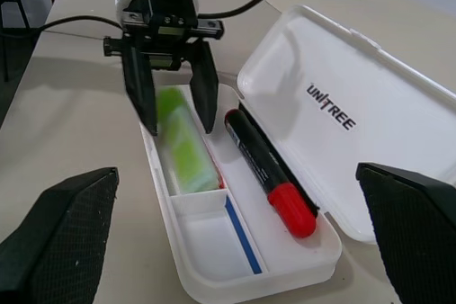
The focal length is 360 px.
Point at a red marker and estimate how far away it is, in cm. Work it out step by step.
Position in the image: (284, 196)
Edges: (259, 180), (280, 166)
Size in the image = √((280 - 259)² + (180 - 166)²) = 25 px
Physical size ≈ 1.6 cm
Distance from the camera = focal length · physical size / size in the image = 360 · 1.6 / 25 = 23.0 cm
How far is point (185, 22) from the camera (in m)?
0.243
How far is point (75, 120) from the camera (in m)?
0.294
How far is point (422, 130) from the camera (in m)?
0.182
